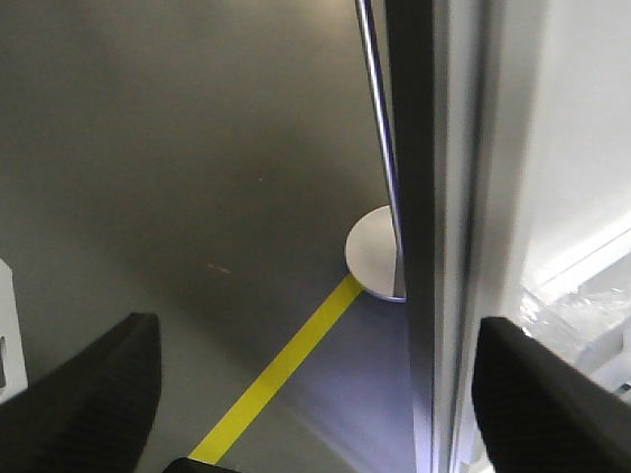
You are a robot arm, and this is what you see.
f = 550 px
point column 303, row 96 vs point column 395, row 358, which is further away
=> point column 303, row 96
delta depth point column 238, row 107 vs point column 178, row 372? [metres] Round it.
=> 0.6
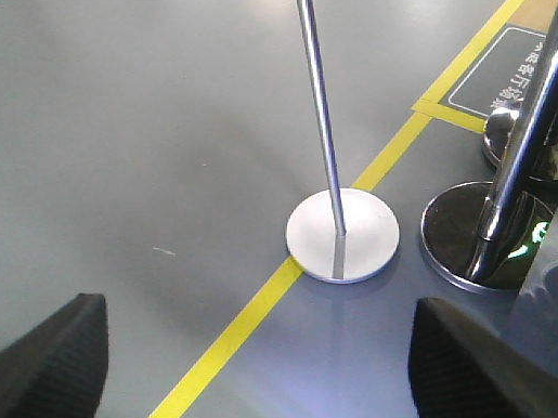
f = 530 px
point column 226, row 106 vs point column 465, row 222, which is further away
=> point column 226, row 106
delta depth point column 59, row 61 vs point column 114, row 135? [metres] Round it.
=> 0.3
